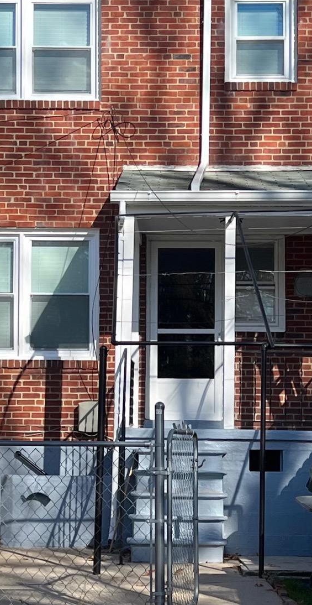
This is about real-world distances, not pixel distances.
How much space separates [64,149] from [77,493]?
13.5ft

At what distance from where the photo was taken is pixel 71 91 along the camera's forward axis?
11.3m

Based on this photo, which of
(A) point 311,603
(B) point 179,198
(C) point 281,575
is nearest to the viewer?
(A) point 311,603

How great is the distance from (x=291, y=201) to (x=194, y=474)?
4.25 m

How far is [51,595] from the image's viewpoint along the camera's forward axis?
281 inches

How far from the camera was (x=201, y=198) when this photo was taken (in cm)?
1013

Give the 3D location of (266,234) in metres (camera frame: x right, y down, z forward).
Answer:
(1.33, -0.82, 11.29)

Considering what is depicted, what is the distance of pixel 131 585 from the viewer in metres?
7.66

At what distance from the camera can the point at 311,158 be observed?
36.8ft

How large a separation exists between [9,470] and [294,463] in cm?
327

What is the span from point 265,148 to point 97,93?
2115 mm

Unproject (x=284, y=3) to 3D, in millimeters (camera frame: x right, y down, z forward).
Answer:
(1555, -3613, 11458)

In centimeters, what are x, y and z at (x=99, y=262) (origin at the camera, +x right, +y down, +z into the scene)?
(-66, -47, 1095)

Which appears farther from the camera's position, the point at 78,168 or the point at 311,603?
the point at 78,168

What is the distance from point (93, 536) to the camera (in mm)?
9002

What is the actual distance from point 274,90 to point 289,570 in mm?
5728

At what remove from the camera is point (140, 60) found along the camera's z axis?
1126 centimetres

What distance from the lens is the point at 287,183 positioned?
411 inches

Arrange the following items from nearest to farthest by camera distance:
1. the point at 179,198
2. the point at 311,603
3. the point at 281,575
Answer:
1. the point at 311,603
2. the point at 281,575
3. the point at 179,198

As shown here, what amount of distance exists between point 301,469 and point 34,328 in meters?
3.55

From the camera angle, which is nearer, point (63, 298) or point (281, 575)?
point (281, 575)

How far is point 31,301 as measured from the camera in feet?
36.2
